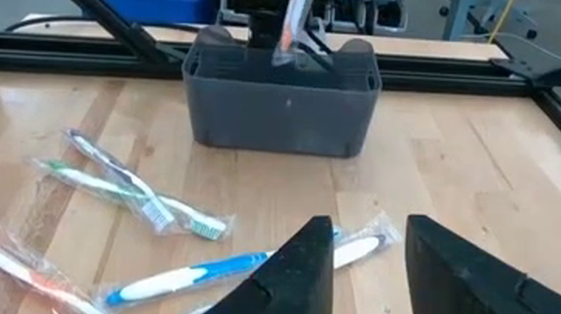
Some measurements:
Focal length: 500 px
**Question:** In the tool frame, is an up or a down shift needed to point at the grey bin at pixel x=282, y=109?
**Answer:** Go down.

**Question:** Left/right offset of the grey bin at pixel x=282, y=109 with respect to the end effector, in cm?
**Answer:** Roughly 4.6 cm to the left.

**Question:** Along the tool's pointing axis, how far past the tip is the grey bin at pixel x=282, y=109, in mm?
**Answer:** Close to 374 mm.

